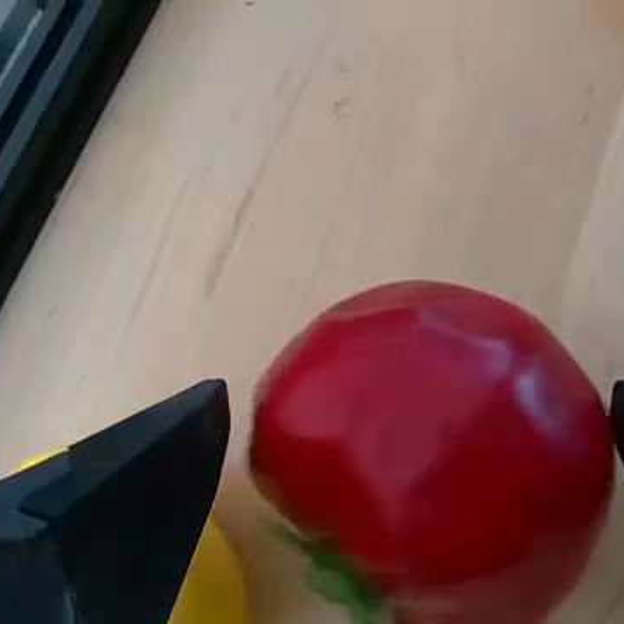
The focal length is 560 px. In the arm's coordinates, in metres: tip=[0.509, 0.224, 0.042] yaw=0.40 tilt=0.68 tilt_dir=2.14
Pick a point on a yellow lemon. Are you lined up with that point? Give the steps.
Yellow lemon: pixel (219, 581)
Going straight down, the gripper lands at: (423, 415)
Offset right in the image ≈ -0.046 m
Offset up in the image ≈ -0.032 m
Image right, in the arm's axes = (cos(yaw), sin(yaw)) = (cos(0.40), sin(0.40)) = (0.921, 0.389)
Image up, in the arm's axes = (-sin(yaw), cos(yaw)) = (-0.389, 0.921)
Move = offset right × image right + offset up × image up = -0.046 × (0.921, 0.389) + (-0.032) × (-0.389, 0.921) = (-0.030, -0.047) m
Target = tip + move = (0.509, 0.224) + (-0.030, -0.047) = (0.479, 0.177) m
Distance to move = √((-0.030)² + (-0.047)²) = 0.056 m
Lined up (within 0.02 m)? 0.056 ≥ 0.02, so no
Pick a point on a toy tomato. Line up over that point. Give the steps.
Toy tomato: pixel (434, 449)
Going straight down, the gripper lands at: (423, 415)
Offset right in the image ≈ 0.002 m
Offset up in the image ≈ -0.008 m
Image right, in the arm's axes = (cos(yaw), sin(yaw)) = (cos(0.40), sin(0.40)) = (0.921, 0.389)
Image up, in the arm's axes = (-sin(yaw), cos(yaw)) = (-0.389, 0.921)
Move = offset right × image right + offset up × image up = 0.002 × (0.921, 0.389) + (-0.008) × (-0.389, 0.921) = (0.005, -0.007) m
Target = tip + move = (0.509, 0.224) + (0.005, -0.007) = (0.514, 0.217) m
Distance to move = √(0.005² + (-0.007)²) = 0.009 m
Lined up before the move (within 0.02 m)? 0.009 < 0.02, so yes
